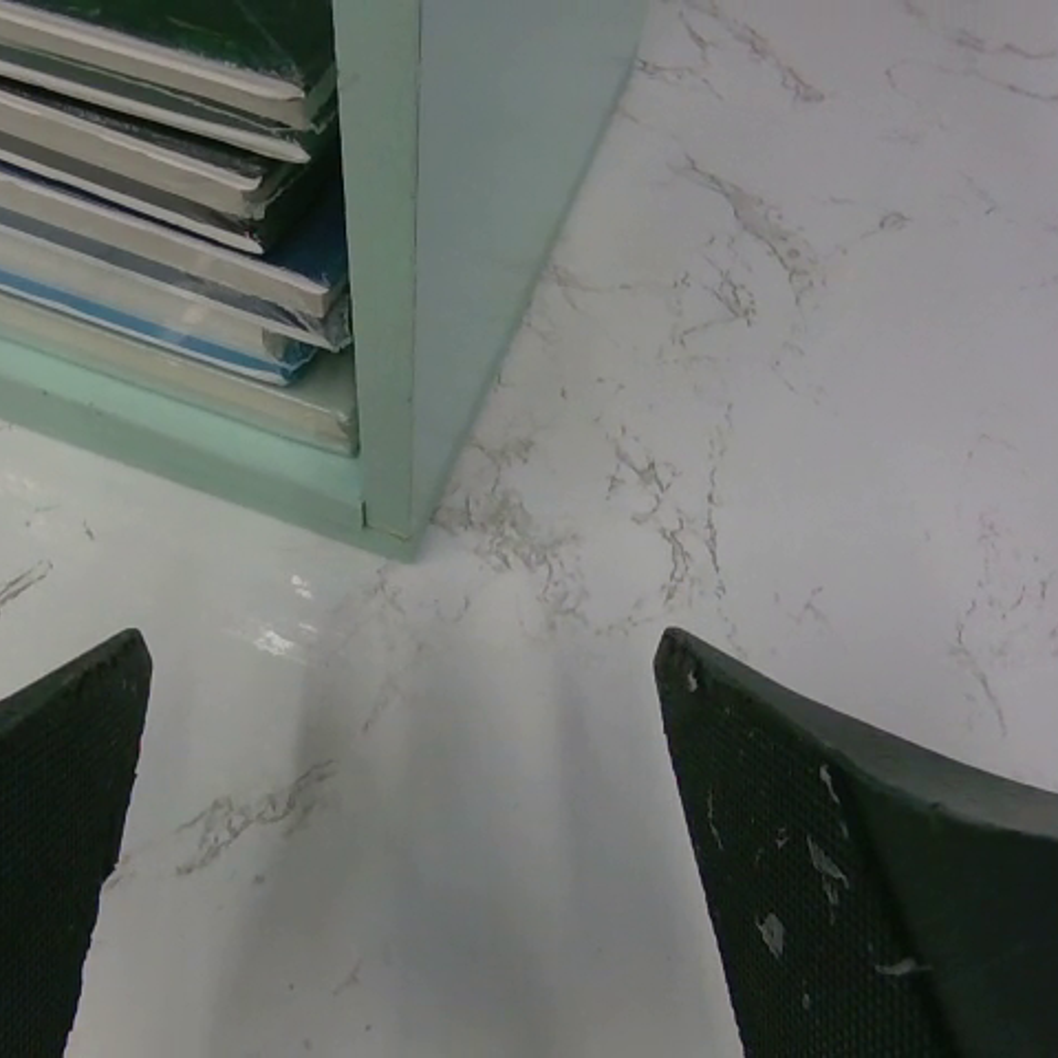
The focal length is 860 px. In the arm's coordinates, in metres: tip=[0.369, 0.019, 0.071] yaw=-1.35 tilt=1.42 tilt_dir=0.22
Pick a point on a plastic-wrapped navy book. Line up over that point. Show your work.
Plastic-wrapped navy book: pixel (115, 166)
Spot straight below the gripper: (396, 759)
Offset right in the picture ≈ -0.051 m
Offset up in the picture ≈ 0.074 m
Picture right, in the arm's axes = (cos(yaw), sin(yaw)) = (cos(-1.35), sin(-1.35)) = (0.219, -0.976)
Picture up, in the arm's axes = (-sin(yaw), cos(yaw)) = (0.976, 0.219)
Move = offset right × picture right + offset up × picture up = -0.051 × (0.219, -0.976) + 0.074 × (0.976, 0.219) = (0.061, 0.066) m
Target = tip + move = (0.369, 0.019) + (0.061, 0.066) = (0.430, 0.085) m
Length of the move = √(0.061² + 0.066²) = 0.090 m
Lined up already (within 0.02 m)? 0.090 ≥ 0.02, so no
